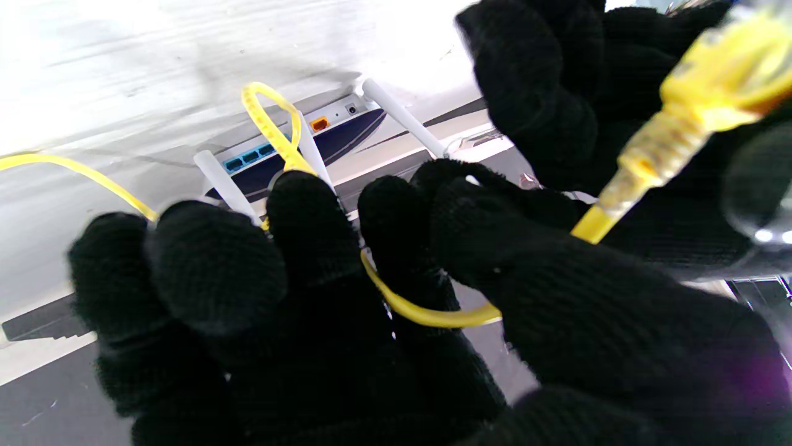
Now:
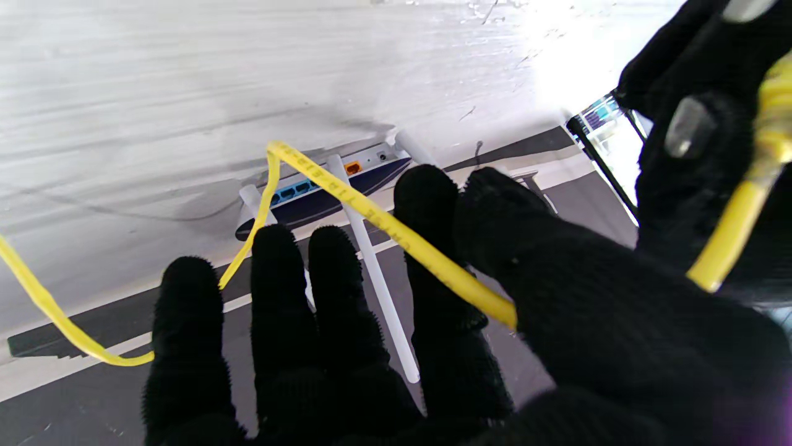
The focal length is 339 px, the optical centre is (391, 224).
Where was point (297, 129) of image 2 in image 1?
[243, 84]
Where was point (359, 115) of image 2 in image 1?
[314, 63]
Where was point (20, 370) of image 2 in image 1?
[19, 352]
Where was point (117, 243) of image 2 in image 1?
[78, 223]
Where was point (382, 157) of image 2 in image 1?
[352, 110]
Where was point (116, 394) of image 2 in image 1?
hidden
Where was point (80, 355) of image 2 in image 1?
[75, 335]
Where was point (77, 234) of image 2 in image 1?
[26, 217]
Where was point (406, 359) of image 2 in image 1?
hidden
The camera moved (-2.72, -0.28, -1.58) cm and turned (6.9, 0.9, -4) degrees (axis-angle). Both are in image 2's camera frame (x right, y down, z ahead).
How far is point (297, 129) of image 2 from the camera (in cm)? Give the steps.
In image 1: (243, 84)
Lens distortion: small
Without the rotation = (243, 84) rotated by (-6.9, -0.9, 4) degrees = (251, 119)
Disparity in x = 251 - 297 = -46 px
Pixels from centre = 251 - 391 = -140 px
Depth = (focal length * move right - pixels from centre * move ahead) / disparity = (339 * (-2.72) - (-140) * (-1.58)) / (-46) = (-922.08 - 221.2) / (-46) = -1143.28 / (-46) = 24.9 cm
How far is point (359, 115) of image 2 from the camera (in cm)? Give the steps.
In image 1: (314, 63)
Lens distortion: small
Without the rotation = (314, 63) rotated by (-6.9, -0.9, 4) degrees = (322, 105)
Disparity in x = 322 - 359 = -37 px
Pixels from centre = 322 - 391 = -69 px
Depth = (focal length * move right - pixels from centre * move ahead) / disparity = (339 * (-2.72) - (-69) * (-1.58)) / (-37) = (-922.08 - 109.02) / (-37) = -1031.1 / (-37) = 27.9 cm
